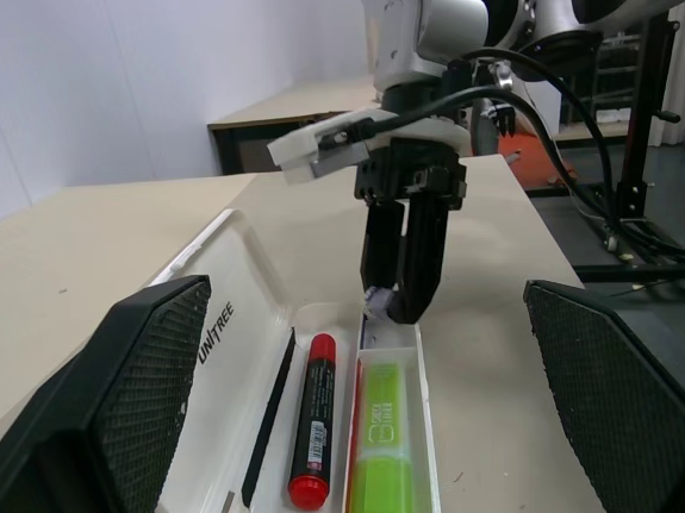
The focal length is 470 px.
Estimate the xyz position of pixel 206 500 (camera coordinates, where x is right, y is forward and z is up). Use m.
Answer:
(-0.055, 0.186, -0.099)

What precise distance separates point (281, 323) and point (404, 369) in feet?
0.31

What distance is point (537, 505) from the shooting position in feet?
0.64

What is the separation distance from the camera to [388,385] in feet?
0.82

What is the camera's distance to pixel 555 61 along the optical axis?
293 millimetres

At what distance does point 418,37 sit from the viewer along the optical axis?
0.830 ft

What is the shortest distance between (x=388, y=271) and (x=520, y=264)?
0.510 ft

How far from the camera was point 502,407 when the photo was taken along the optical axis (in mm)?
251

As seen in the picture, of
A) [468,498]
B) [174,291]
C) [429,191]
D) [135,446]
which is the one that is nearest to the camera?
[135,446]

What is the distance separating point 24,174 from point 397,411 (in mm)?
768

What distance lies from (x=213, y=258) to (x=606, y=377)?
8.73 inches

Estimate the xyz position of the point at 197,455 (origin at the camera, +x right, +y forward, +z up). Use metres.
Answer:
(-0.062, 0.196, -0.085)

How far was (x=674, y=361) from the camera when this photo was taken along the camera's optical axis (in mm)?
64

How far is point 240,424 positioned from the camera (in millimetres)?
230

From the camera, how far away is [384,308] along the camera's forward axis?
0.28 m

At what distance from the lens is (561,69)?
0.30 m

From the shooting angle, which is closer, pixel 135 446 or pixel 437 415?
pixel 135 446

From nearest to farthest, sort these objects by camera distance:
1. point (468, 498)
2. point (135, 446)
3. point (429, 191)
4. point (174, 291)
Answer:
point (135, 446) < point (174, 291) < point (468, 498) < point (429, 191)

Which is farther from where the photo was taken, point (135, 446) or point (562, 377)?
point (562, 377)

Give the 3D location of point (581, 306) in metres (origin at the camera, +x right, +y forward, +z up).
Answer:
(0.041, 0.082, -0.009)

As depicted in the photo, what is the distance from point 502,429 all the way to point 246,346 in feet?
0.47

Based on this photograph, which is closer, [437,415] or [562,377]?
[562,377]

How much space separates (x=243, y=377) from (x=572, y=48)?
0.900 feet
